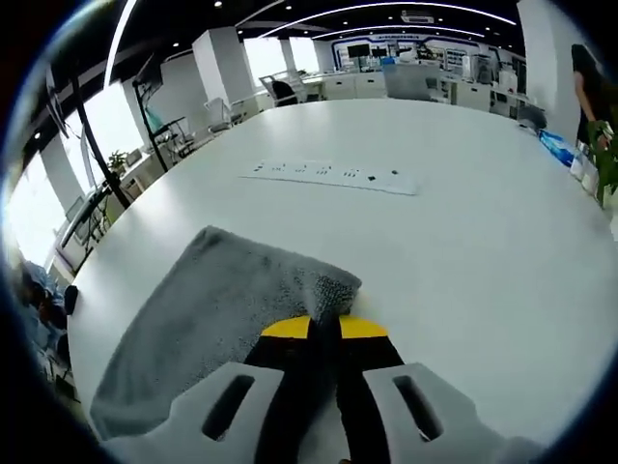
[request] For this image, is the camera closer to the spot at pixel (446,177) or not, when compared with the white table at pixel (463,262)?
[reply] no
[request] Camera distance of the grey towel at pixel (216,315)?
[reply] about 0.132m
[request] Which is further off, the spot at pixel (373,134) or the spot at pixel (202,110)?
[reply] the spot at pixel (202,110)
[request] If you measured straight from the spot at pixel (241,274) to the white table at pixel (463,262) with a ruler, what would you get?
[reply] about 0.188m
